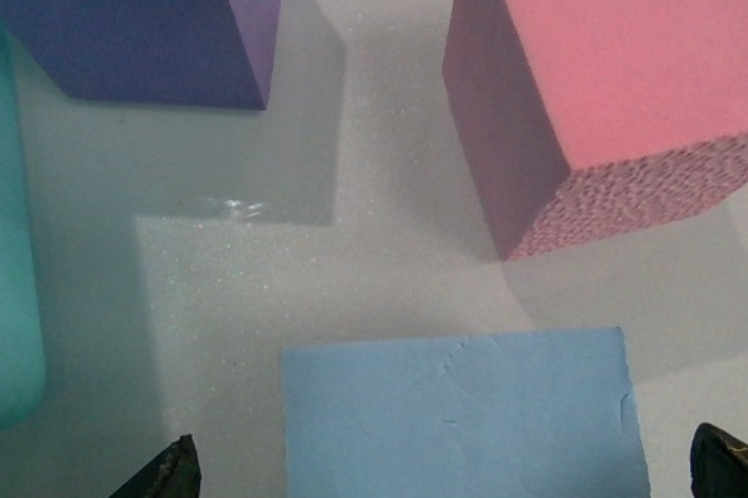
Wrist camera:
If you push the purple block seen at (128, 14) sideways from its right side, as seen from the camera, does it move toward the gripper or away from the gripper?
away from the gripper
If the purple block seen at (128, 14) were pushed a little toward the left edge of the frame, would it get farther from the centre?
yes
